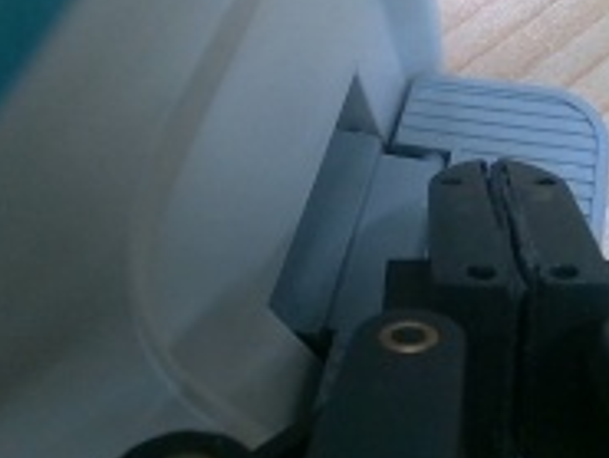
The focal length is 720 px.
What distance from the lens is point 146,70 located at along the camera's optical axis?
7.2 centimetres

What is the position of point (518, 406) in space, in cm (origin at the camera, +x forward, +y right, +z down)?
(7.8, 2.4, 2.0)

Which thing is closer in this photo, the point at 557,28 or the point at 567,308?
the point at 567,308

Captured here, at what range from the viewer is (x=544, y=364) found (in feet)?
0.244

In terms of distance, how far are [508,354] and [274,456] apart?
0.027 m

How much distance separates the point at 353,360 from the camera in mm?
66

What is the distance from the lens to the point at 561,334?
73 millimetres

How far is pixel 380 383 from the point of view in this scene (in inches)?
2.48

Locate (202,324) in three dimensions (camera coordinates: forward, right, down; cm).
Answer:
(9.0, -1.2, 1.1)

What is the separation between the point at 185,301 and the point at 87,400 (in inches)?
0.71

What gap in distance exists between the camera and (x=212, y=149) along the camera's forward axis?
85 millimetres

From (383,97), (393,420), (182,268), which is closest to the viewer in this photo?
(393,420)

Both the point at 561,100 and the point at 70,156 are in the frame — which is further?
the point at 561,100

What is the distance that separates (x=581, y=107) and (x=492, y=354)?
70 mm

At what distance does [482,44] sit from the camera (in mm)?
146

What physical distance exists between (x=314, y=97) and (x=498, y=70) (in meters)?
0.060

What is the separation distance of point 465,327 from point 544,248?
0.043ft

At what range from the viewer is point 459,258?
0.079m

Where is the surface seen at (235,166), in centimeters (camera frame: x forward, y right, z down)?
(9.0, -0.8, -0.8)

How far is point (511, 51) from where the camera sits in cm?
14.3

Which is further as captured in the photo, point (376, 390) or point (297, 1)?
point (297, 1)

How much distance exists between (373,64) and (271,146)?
2.7 cm

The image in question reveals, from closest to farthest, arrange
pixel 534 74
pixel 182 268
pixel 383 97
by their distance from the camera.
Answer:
1. pixel 182 268
2. pixel 383 97
3. pixel 534 74
